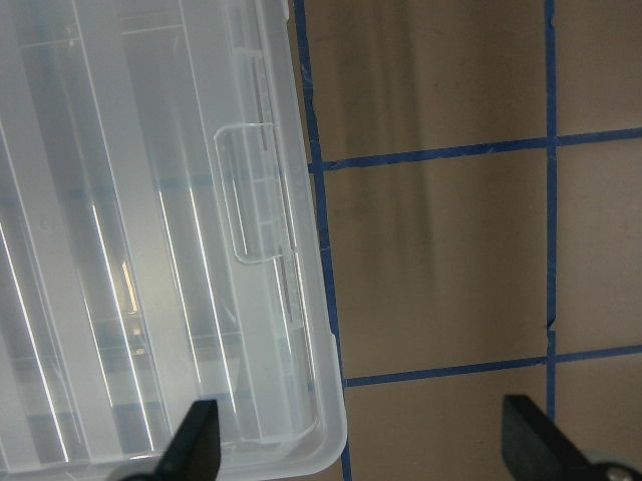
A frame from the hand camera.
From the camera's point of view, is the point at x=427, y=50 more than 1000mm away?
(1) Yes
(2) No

(2)

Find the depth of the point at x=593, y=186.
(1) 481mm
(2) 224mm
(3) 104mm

(1)

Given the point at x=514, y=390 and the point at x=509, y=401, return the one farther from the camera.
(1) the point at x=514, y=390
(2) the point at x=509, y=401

(1)

